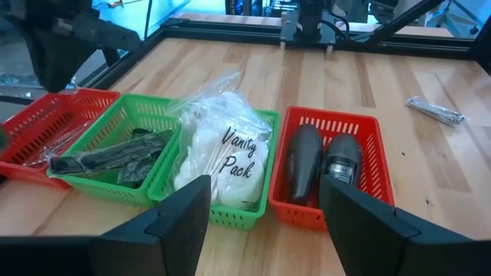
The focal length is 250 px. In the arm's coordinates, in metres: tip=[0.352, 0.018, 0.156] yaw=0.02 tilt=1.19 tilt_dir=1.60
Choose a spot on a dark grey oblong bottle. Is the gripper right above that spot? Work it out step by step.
Dark grey oblong bottle: pixel (304, 156)
Going straight down, the gripper lands: below the image
Gap right in the image: about 0.052 m
Gap up in the image: about 0.132 m
Image right, in the arm's axes = (cos(yaw), sin(yaw)) = (cos(0.02), sin(0.02)) = (1.000, 0.020)
Image up, in the arm's axes = (-sin(yaw), cos(yaw)) = (-0.020, 1.000)
Move = gap right * image right + gap up * image up = 0.052 * (1.000, 0.020) + 0.132 * (-0.020, 1.000) = (0.049, 0.133) m
Target = tip + move = (0.352, 0.018) + (0.049, 0.133) = (0.401, 0.151) m
Distance to move = sqrt(0.049^2 + 0.133^2) = 0.142 m
Lined up (within 0.02 m)? 0.142 >= 0.02, so no
